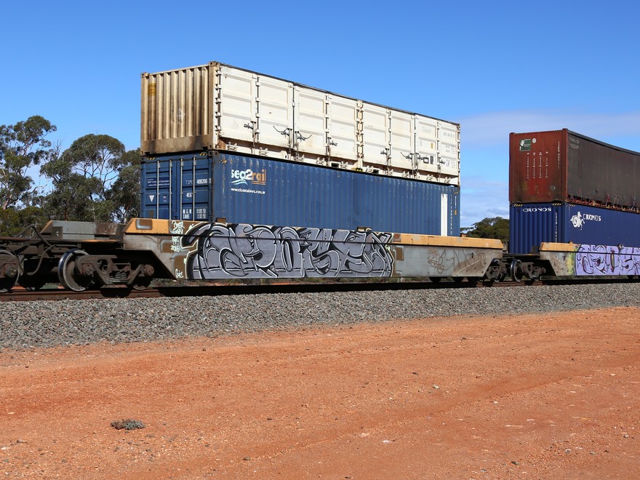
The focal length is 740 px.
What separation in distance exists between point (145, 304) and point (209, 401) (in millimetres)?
6207

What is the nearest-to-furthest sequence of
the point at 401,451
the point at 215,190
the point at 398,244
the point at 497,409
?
the point at 401,451, the point at 497,409, the point at 215,190, the point at 398,244

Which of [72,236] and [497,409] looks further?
[72,236]

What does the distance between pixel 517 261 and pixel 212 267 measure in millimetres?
13084

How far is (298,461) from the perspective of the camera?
4529 mm

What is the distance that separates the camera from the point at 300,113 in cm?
1745

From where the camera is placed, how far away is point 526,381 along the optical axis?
291 inches

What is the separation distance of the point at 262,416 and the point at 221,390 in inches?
38.8

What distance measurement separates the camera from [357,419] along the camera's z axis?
18.4ft

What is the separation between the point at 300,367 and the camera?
7801mm

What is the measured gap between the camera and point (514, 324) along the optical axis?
42.8ft

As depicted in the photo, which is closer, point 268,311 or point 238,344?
point 238,344

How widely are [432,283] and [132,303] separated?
12.8 metres

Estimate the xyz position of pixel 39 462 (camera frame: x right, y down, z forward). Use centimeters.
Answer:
(-163, 130, 422)

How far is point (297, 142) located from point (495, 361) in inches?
387

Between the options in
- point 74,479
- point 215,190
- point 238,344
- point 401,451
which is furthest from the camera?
point 215,190

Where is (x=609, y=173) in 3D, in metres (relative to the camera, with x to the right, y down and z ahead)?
(10.79, -2.48, 28.59)

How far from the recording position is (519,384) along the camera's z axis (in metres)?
7.23

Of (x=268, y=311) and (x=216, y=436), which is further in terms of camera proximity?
(x=268, y=311)

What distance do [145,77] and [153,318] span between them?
768cm

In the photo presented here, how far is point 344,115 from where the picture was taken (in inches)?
735

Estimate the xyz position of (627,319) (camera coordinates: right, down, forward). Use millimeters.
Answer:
(5815, 1514, 14529)

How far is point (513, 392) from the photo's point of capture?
22.4ft
